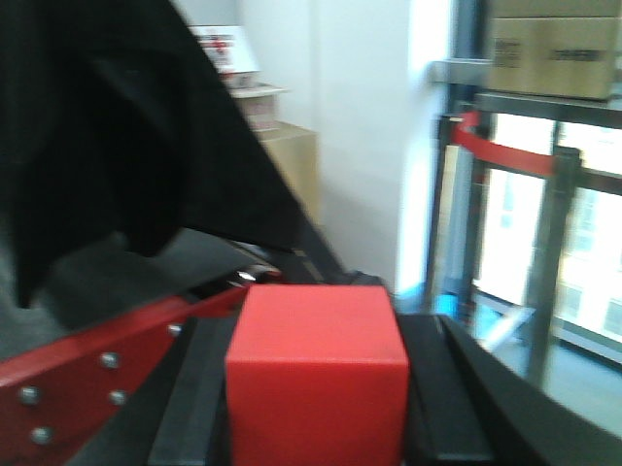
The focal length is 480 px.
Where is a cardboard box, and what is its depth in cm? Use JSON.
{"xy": [565, 57], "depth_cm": 104.7}
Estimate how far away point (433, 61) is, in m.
1.779
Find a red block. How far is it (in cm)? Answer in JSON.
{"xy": [318, 359], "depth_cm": 8.0}
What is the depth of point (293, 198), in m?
0.714
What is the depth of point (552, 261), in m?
1.109
